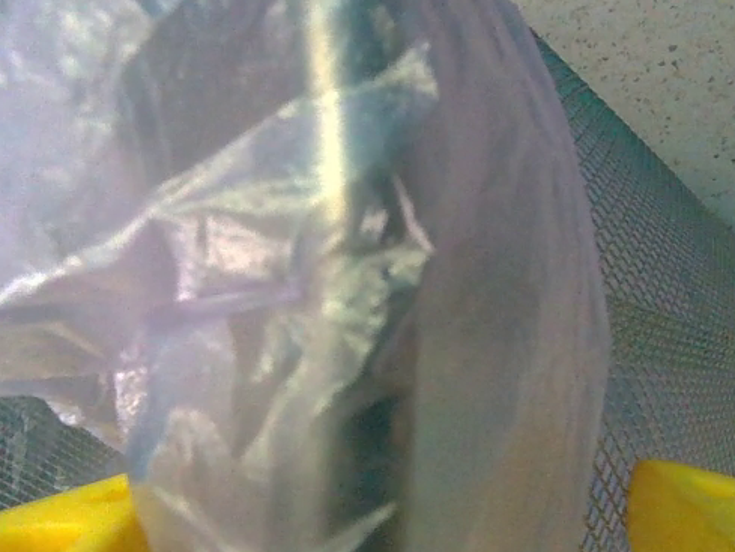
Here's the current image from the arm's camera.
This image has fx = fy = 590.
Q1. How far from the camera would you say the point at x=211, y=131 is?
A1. 0.062 meters

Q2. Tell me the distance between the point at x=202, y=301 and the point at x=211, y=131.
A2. 0.018 meters

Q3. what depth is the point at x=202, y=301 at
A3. 0.062 meters

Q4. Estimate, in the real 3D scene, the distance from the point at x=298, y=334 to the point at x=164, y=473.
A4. 0.021 meters

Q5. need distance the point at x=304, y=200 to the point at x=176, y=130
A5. 0.016 meters

